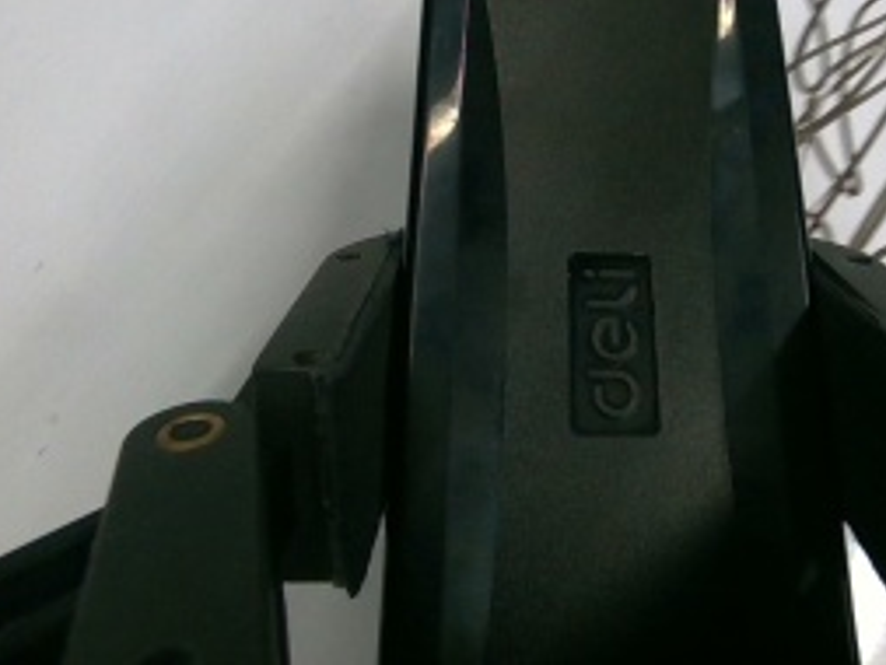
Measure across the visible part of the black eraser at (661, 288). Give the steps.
Real size ≈ 4.1 cm
Edges: (411, 288), (803, 288)
Apparent size = 803 − 411 = 392 px
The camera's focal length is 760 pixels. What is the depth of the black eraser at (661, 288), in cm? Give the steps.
Distance from the camera = focal length × real size / apparent size = 760 × 4.1 / 392 = 7.9 cm
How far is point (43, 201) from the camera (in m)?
0.141
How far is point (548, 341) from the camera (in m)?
0.076
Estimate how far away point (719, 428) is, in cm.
7.4
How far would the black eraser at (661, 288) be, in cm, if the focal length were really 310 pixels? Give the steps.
Distance from the camera = focal length × real size / apparent size = 310 × 4.1 / 392 = 3.2 cm
